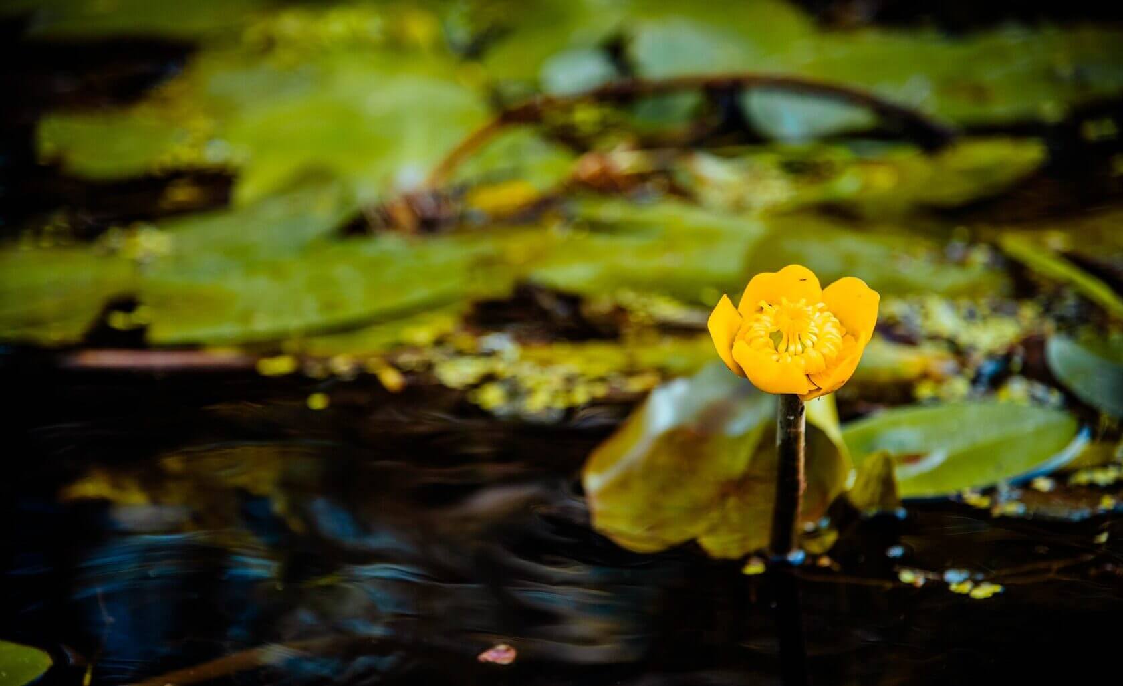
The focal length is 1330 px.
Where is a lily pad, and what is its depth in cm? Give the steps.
Position in the image: (315, 290)
Endpoints: (154, 310), (501, 263)
Apparent size = sqrt((501 - 154)^2 + (310 - 263)^2) = 350 px
Physical size ≈ 17.3 cm
Distance from the camera = focal length * physical size / apparent size = 1330 * 17.3 / 350 = 65.7 cm
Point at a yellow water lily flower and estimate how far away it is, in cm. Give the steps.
Position in the image: (795, 330)
Endpoints: (714, 339), (876, 321)
Apparent size = sqrt((876 - 714)^2 + (339 - 321)^2) = 163 px
Physical size ≈ 5.0 cm
Distance from the camera = focal length * physical size / apparent size = 1330 * 5.0 / 163 = 40.8 cm
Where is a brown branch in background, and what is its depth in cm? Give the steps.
Position in the image: (711, 82)
Endpoints: (432, 172), (949, 127)
Apparent size = sqrt((949 - 432)^2 + (172 - 127)^2) = 519 px
Physical size ≈ 29.6 cm
Distance from the camera = focal length * physical size / apparent size = 1330 * 29.6 / 519 = 75.9 cm
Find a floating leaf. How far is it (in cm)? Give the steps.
Position in the image: (280, 122)
Endpoints: (37, 136), (485, 109)
Apparent size = sqrt((485 - 37)^2 + (136 - 109)^2) = 449 px
Physical size ≈ 28.9 cm
Distance from the camera = focal length * physical size / apparent size = 1330 * 28.9 / 449 = 85.6 cm
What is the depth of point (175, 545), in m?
0.501
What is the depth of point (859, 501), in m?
0.481
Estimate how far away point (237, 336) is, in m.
0.617
